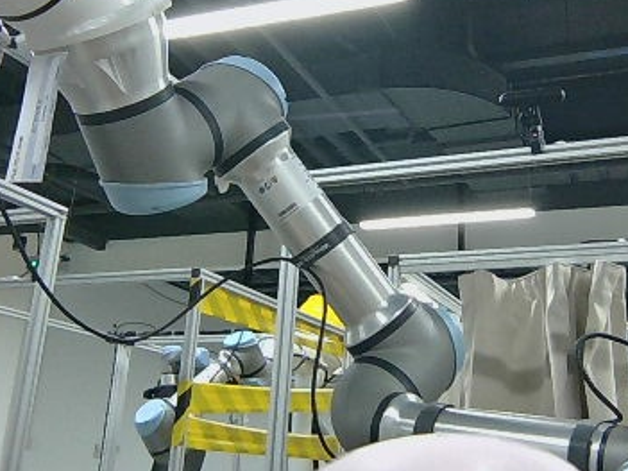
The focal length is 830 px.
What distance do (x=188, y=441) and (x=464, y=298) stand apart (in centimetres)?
94.2

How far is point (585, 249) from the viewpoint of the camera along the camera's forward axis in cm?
208.5

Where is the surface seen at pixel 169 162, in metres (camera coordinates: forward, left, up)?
(0.971, 0.167, 0.086)

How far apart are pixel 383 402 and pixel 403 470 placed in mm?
831

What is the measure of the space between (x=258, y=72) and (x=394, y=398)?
0.442m

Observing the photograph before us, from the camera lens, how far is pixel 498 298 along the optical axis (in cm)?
216.9

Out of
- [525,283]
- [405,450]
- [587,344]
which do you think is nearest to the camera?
[405,450]

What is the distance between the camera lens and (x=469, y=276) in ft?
7.273

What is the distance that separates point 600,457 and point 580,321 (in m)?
1.304

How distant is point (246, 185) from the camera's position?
1.071m

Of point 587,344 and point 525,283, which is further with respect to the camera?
point 525,283

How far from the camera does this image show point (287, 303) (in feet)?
6.288

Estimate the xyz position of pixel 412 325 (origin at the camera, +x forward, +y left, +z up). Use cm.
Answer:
(102.7, -12.2, -11.0)

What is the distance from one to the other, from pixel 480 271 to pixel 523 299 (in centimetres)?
14.0

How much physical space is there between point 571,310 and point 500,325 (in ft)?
0.636

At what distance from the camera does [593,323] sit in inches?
78.29

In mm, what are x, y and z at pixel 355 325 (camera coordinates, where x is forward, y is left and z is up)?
(1047, -52, -112)

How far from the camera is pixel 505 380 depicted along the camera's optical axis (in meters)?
2.116

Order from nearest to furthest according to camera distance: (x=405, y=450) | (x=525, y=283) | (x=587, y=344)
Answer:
1. (x=405, y=450)
2. (x=587, y=344)
3. (x=525, y=283)

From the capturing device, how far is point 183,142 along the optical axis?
3.201ft

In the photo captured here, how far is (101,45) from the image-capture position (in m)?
0.884

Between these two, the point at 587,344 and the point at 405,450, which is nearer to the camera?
the point at 405,450
